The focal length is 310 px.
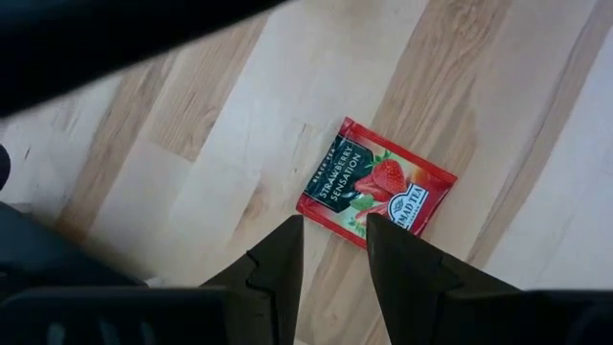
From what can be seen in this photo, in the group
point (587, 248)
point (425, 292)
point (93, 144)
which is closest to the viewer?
point (425, 292)

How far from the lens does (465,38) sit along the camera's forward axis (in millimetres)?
189

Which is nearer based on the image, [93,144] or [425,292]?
[425,292]

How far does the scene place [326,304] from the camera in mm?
192

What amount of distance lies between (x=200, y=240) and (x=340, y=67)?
0.465 ft

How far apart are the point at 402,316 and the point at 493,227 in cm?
14.1

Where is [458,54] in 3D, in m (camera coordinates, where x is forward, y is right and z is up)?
(0.189, 0.092, 0.074)

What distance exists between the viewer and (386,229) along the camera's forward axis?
9.1 cm

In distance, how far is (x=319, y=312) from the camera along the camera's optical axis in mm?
192

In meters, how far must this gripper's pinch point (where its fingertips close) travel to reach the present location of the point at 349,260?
0.089

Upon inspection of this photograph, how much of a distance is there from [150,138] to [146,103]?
0.024 metres

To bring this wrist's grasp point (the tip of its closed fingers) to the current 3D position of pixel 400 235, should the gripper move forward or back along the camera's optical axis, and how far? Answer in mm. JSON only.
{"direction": "back", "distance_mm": 23}

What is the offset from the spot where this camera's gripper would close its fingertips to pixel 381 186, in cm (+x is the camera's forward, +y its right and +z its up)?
(7.6, 3.4, 1.2)

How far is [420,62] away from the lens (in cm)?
19.1

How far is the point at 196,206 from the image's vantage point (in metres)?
0.201

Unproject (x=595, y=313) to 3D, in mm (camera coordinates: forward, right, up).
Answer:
(35, 33, -16)

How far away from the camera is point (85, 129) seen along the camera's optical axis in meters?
0.209

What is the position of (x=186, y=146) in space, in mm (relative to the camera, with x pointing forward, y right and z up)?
(203, -80, 19)

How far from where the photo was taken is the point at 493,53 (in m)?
0.188

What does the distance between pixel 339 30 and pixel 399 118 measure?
0.223 feet

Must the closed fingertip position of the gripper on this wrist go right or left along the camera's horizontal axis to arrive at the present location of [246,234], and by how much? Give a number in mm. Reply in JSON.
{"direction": "left", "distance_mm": 49}

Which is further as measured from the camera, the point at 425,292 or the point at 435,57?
the point at 435,57

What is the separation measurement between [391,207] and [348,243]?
3.4cm

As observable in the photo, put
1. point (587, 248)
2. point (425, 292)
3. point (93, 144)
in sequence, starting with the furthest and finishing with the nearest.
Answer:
1. point (93, 144)
2. point (587, 248)
3. point (425, 292)

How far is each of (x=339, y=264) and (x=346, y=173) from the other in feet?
0.185

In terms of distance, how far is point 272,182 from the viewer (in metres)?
0.197
